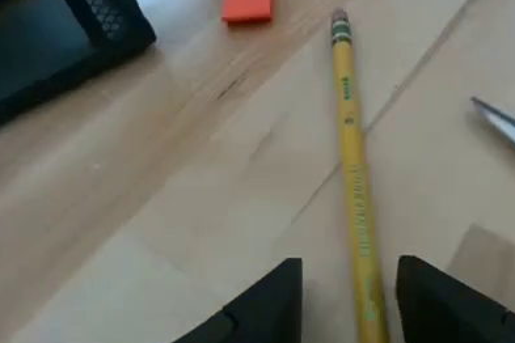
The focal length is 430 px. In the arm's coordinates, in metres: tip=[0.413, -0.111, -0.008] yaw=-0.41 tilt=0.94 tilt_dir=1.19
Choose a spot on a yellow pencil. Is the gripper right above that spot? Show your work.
Yellow pencil: pixel (351, 200)
Where the gripper would land: (353, 278)
Offset right in the picture ~ 0.000 m
Offset up in the picture ~ 0.023 m
Picture right, in the arm's axes = (cos(yaw), sin(yaw)) = (cos(-0.41), sin(-0.41)) = (0.917, -0.399)
Picture up, in the arm's axes = (-sin(yaw), cos(yaw)) = (0.399, 0.917)
Move = offset right * picture right + offset up * picture up = 0.000 * (0.917, -0.399) + 0.023 * (0.399, 0.917) = (0.009, 0.021) m
Target = tip + move = (0.413, -0.111) + (0.009, 0.021) = (0.422, -0.090) m
Length of the move = sqrt(0.009**2 + 0.021**2) = 0.023 m
Lined up (within 0.02 m)? 0.023 >= 0.02, so no
